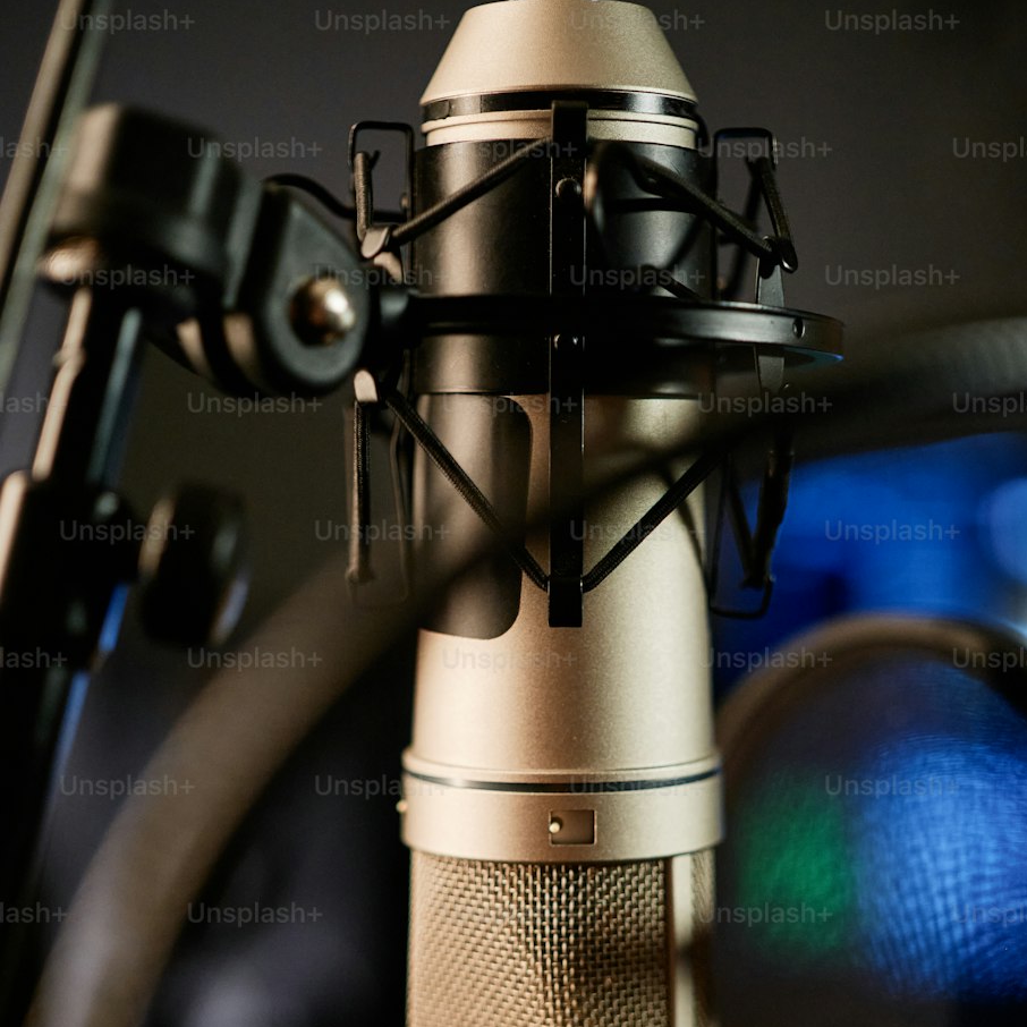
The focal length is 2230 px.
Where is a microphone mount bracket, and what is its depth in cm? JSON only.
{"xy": [588, 336], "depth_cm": 34.9}
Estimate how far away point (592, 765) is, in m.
0.399
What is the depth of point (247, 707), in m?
0.313
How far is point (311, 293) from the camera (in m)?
0.326
